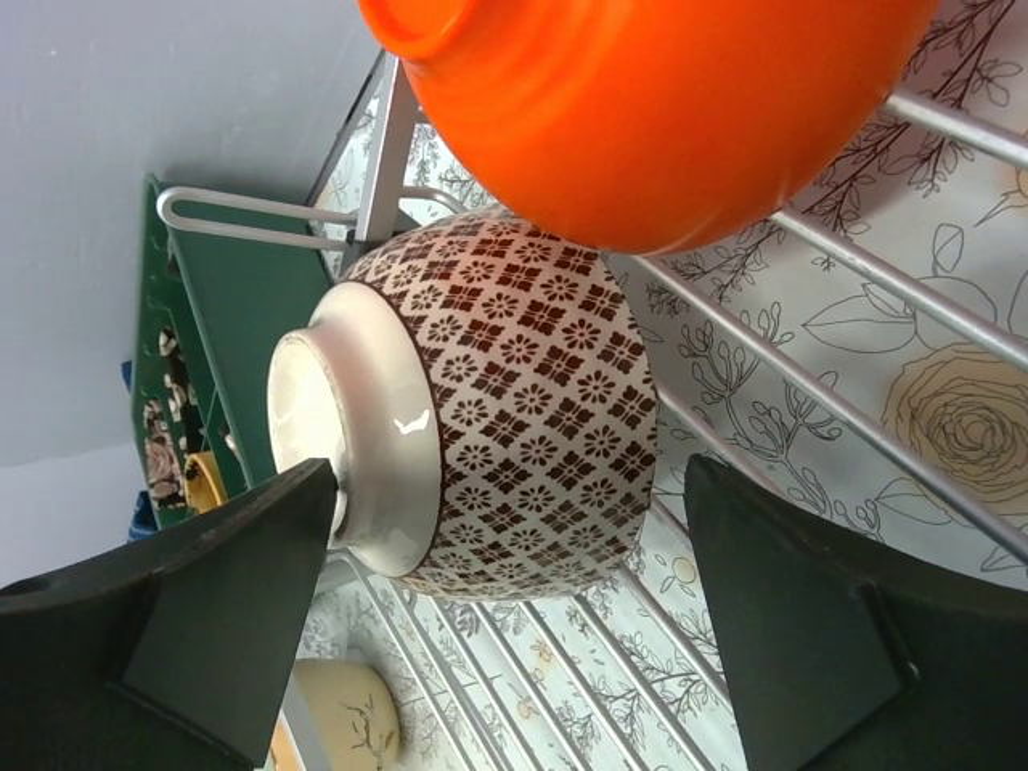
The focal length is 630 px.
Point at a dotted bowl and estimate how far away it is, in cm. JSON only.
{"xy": [514, 410], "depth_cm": 13.4}
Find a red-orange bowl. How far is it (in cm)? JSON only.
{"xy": [643, 97], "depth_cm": 8.9}
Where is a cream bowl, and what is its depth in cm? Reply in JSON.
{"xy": [346, 715], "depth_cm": 36.8}
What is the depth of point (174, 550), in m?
0.089
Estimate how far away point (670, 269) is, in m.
0.184
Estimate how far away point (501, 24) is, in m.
0.088
